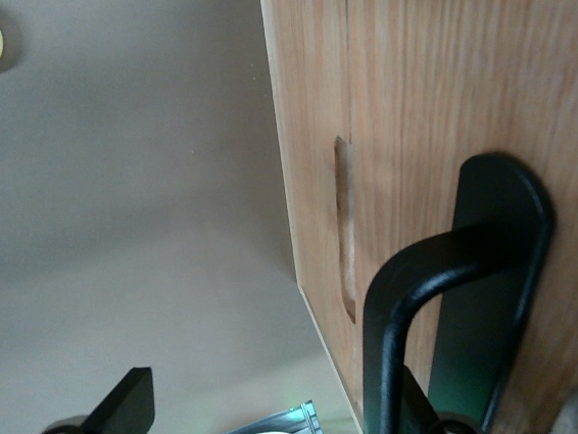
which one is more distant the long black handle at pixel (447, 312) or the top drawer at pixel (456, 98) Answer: That would be the long black handle.
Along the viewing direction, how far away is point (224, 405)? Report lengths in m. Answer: About 0.517 meters from the camera.
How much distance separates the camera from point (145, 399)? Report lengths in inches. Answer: About 5.5 inches.
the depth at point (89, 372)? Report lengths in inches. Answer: Estimated at 16.8 inches.
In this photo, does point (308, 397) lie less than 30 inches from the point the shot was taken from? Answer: Yes
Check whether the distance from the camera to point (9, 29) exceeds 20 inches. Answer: No
